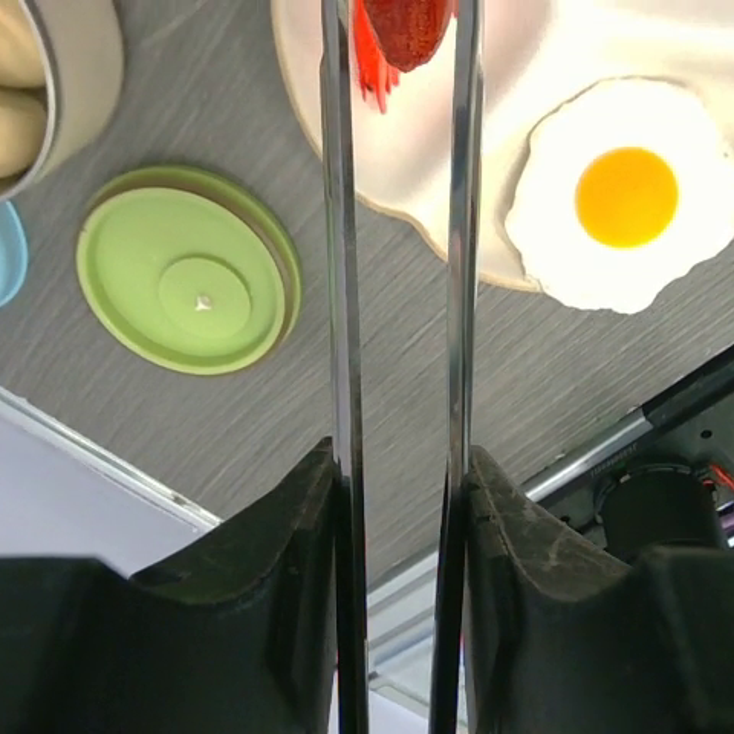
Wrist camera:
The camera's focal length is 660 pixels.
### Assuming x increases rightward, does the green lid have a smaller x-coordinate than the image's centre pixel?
yes

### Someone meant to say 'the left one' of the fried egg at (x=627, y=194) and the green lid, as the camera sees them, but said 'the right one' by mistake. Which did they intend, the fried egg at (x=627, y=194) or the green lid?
the green lid

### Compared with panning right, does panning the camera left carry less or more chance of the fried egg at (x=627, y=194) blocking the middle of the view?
less

